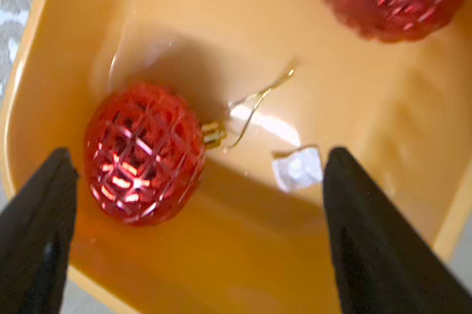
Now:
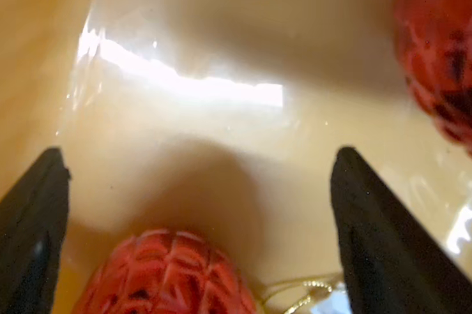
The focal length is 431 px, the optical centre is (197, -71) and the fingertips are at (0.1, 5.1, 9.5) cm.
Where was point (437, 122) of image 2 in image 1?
[330, 6]
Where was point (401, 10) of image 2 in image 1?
out of view
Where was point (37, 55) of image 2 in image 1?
out of view
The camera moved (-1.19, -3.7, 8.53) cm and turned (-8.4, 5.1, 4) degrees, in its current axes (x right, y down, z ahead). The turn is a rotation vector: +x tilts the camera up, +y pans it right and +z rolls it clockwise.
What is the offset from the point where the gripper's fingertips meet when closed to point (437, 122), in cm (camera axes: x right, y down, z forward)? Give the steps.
Same point in image 1: (330, 6)
Lens distortion: small
Without the rotation = (330, 6) rotated by (8.4, -5.1, -4) degrees = (290, -67)
Parallax in y = -67 - 122 = -189 px
Pixels from centre = -67 - (-71) = 4 px
Depth = (focal length × move down - pixels from centre × move ahead) / parallax = (431 × (-3.7) - 4 × 8.53) / (-189) = (-1594.7 - 34.12) / (-189) = -1628.82 / (-189) = 8.6 cm
Right of the camera ≈ 4.8 cm
Down from the camera ≈ 3.6 cm
From the fingertips = (right, down, depth) - fingertips = (4.8, 3.6, 8.6) - (0.1, 5.1, 9.5) = (4.7, -1.5, -0.9) cm
Would the fingertips close on that exact spot? maybe
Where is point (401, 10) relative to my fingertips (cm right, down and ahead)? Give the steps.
Same point in image 1: out of view, so can't triangulate
Estimated depth ≈ 9.9 cm
Right of the camera ≈ 4.7 cm
Down from the camera ≈ 1.7 cm
From the fingertips = (right, down, depth) - fingertips = (4.7, 1.7, 9.9) - (0.1, 5.1, 9.5) = (4.6, -3.4, 0.4) cm
Would the fingertips close on that exact spot? no
